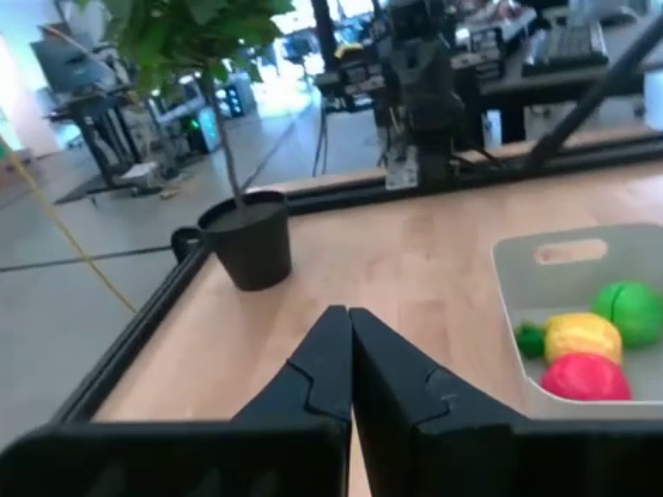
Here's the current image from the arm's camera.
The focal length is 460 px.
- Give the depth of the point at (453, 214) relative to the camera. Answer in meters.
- Looks like 0.657 m.
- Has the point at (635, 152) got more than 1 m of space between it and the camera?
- No
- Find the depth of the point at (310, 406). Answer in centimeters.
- Approximately 6.1 cm.
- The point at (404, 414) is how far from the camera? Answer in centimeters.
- That's 6.4 cm.
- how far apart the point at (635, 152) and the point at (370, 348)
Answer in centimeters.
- Just about 74.5 cm.
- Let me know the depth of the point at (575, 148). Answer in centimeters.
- About 72.0 cm from the camera.
